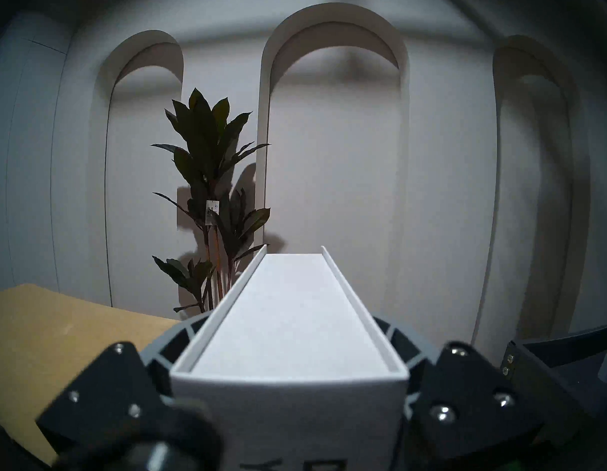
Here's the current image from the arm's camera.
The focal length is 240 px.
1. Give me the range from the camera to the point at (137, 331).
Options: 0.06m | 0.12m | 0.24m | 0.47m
0.47m
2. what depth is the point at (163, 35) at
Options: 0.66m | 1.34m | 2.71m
1.34m
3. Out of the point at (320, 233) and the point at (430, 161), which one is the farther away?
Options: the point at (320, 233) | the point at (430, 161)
the point at (320, 233)
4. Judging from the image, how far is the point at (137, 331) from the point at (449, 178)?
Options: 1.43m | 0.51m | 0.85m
1.43m
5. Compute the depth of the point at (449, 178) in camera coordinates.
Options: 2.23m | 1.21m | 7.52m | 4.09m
1.21m
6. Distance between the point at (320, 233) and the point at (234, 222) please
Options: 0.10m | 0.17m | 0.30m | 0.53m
0.53m
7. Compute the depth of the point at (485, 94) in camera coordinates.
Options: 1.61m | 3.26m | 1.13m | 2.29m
1.13m
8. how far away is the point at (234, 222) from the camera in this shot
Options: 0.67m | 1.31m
1.31m
